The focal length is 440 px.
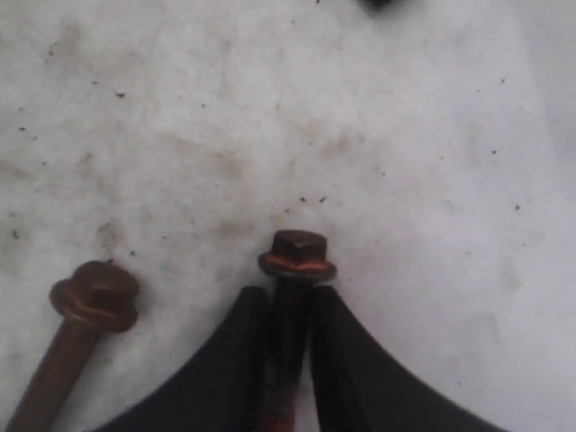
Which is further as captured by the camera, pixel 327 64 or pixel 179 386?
pixel 327 64

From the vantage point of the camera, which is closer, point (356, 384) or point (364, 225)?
point (356, 384)

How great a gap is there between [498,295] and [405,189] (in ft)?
0.15

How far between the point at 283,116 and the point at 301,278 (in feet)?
0.14

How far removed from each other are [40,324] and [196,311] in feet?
0.13

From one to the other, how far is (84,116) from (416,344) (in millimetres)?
111

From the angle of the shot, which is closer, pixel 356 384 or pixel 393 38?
pixel 356 384

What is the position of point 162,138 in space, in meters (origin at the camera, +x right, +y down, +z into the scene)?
(-0.032, -0.015, 0.114)

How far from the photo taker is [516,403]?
139mm

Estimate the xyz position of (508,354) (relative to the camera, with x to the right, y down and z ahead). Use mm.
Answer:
(68, 49, 137)

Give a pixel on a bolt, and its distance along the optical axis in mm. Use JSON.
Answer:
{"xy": [296, 255], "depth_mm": 107}

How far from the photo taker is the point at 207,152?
0.12 metres

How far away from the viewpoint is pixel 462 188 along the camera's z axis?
0.13 meters

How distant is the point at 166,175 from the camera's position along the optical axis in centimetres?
11.5

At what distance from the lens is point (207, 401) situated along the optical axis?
0.07 meters

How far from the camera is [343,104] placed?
12.2 cm

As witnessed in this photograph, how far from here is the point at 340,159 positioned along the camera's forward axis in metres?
0.12

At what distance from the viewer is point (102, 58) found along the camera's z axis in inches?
4.32
